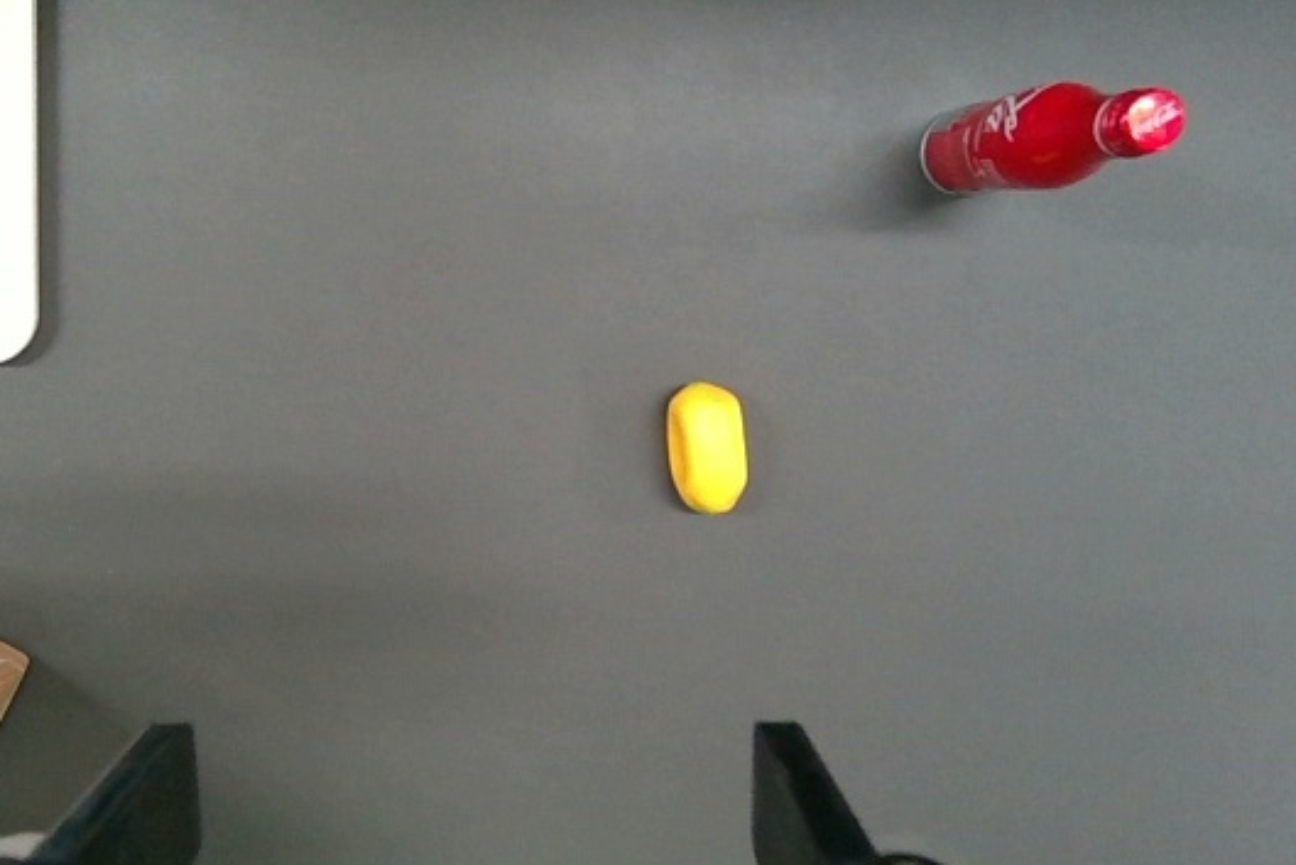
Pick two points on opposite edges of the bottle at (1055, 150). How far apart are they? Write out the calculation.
True span ≈ 5.1 cm
Edges: (1039, 86), (1065, 186)
Span in the image = sqrt((1065 - 1039)^2 + (186 - 86)^2) = 103 px
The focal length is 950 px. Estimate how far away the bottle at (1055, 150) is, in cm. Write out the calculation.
Depth = focal length * true span / span in the image = 950 * 5.1 / 103 = 47.0 cm
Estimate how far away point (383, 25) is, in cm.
55.6
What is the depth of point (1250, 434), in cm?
60.6
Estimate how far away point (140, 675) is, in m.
0.636
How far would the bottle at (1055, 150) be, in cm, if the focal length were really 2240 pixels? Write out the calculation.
Depth = focal length * true span / span in the image = 2240 * 5.1 / 103 = 110.9 cm
